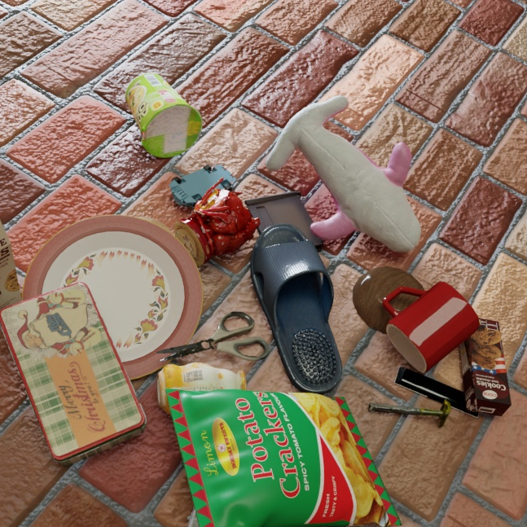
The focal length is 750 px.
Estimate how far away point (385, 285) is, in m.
1.07
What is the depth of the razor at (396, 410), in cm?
99.6
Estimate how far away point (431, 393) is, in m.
1.02
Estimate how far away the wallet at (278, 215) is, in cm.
113.3
